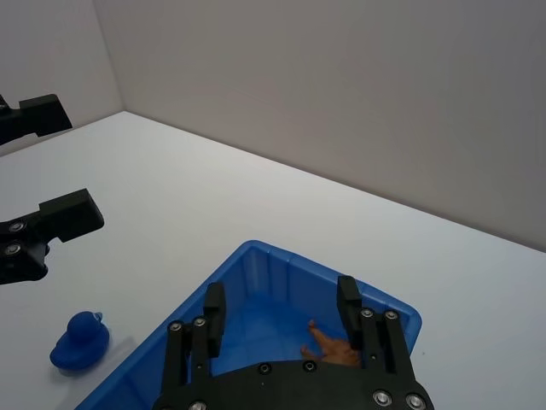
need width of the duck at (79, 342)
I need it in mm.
43 millimeters.
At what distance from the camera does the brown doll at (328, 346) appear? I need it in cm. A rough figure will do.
29 centimeters.
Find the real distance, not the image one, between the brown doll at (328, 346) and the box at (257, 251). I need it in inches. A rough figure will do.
4 inches.
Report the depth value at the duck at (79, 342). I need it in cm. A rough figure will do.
31 centimeters.
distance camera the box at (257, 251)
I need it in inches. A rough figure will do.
13 inches.
